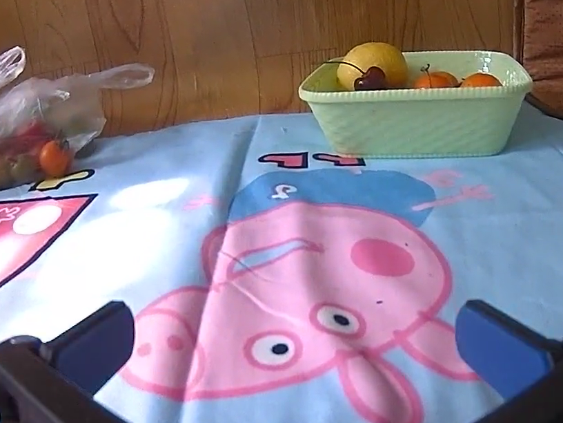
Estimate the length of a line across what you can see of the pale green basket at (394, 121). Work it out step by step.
Physical size ≈ 15.2 cm
Edge pixels: (310, 107), (522, 102)
Size in the image = √((522 - 310)² + (107 - 102)²) = 212 px
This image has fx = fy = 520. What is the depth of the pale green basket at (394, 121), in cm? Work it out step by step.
Depth = focal length × physical size / size in the image = 520 × 15.2 / 212 = 37.3 cm
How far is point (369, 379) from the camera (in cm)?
18.6
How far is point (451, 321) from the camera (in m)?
0.209
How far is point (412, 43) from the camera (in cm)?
52.9
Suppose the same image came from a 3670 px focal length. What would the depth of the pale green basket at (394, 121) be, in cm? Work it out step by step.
Depth = focal length × physical size / size in the image = 3670 × 15.2 / 212 = 263.1 cm
